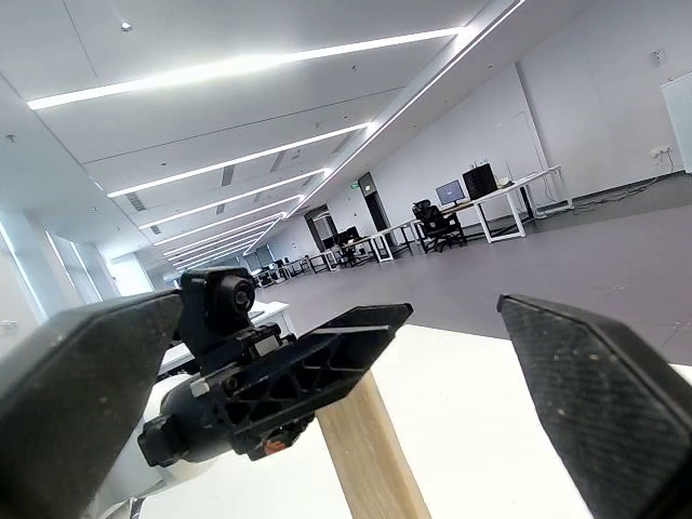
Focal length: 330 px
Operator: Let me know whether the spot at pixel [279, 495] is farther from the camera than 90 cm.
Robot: no
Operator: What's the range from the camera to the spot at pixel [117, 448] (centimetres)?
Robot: Around 6.6 cm.
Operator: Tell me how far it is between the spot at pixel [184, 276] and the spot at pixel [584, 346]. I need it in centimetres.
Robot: They're about 16.6 cm apart.
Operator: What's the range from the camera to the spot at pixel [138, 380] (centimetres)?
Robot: 7.3 cm.
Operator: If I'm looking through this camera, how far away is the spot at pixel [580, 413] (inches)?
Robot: Roughly 2.5 in from the viewpoint.
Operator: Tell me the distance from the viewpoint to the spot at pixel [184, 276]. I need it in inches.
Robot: The spot at pixel [184, 276] sits about 6.6 in away.
